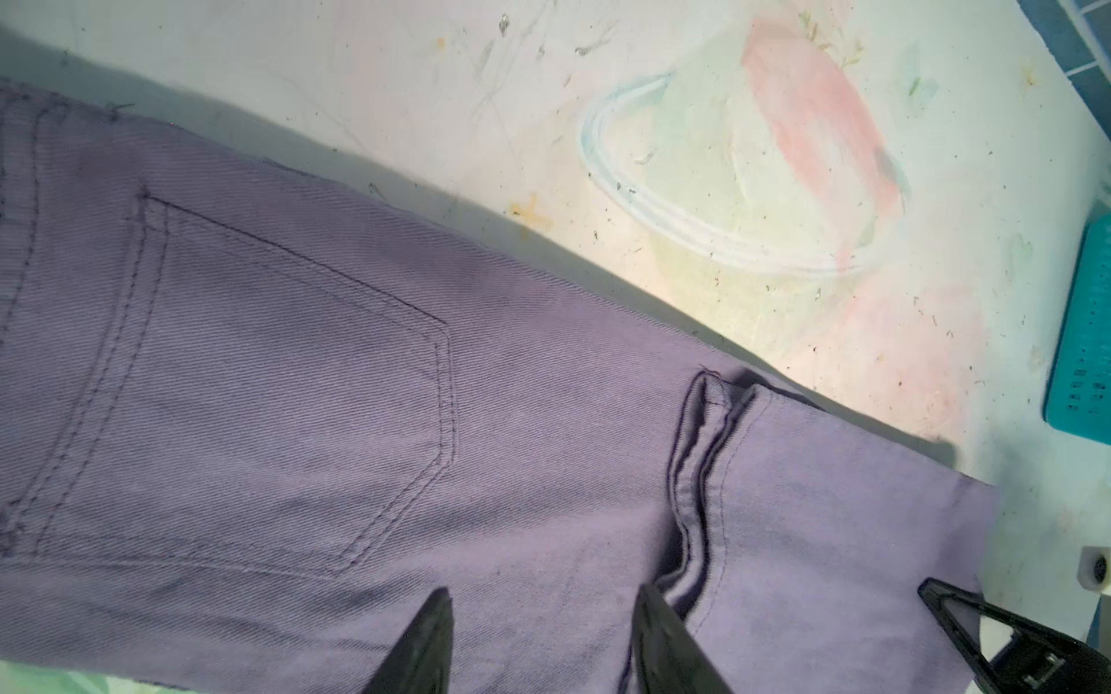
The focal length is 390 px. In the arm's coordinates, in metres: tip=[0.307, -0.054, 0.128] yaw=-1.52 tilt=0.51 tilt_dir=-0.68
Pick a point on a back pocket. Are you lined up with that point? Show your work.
Back pocket: at (270, 385)
Going straight down, the gripper lands at: (476, 459)
Offset right in the image ~ -0.080 m
Offset up in the image ~ 0.037 m
Image right, in the arm's axes = (cos(yaw), sin(yaw)) = (cos(-1.52), sin(-1.52)) = (0.051, -0.999)
Image up, in the arm's axes = (-sin(yaw), cos(yaw)) = (0.999, 0.051)
Move = offset right * image right + offset up * image up = -0.080 * (0.051, -0.999) + 0.037 * (0.999, 0.051) = (0.033, 0.082) m
Target = tip + move = (0.307, -0.054) + (0.033, 0.082) = (0.340, 0.028) m
Length of the move = sqrt(0.033**2 + 0.082**2) = 0.088 m
Lined up (within 0.02 m)? 0.088 >= 0.02, so no
